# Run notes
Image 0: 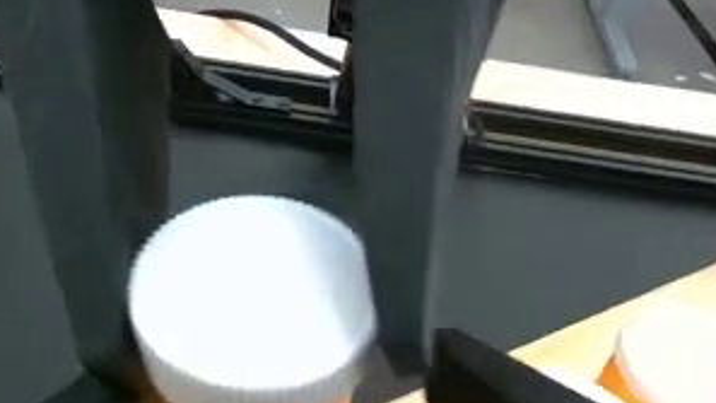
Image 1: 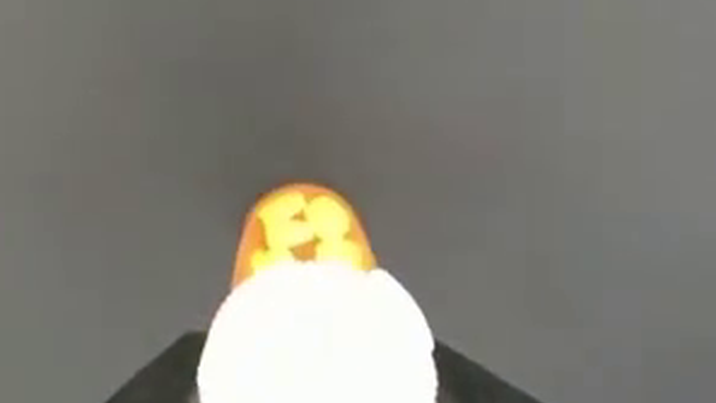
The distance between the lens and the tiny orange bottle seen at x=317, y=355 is 8.6 centimetres.
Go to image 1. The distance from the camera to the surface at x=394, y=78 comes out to 15.7 centimetres.
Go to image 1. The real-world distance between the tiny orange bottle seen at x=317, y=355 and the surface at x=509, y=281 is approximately 8.7 centimetres.
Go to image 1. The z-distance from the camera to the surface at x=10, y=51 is 14.7 centimetres.
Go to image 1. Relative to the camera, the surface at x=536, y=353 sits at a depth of 17.0 centimetres.
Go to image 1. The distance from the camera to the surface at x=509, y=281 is 16.6 centimetres.
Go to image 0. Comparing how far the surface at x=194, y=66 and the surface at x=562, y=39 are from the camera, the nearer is the surface at x=194, y=66.
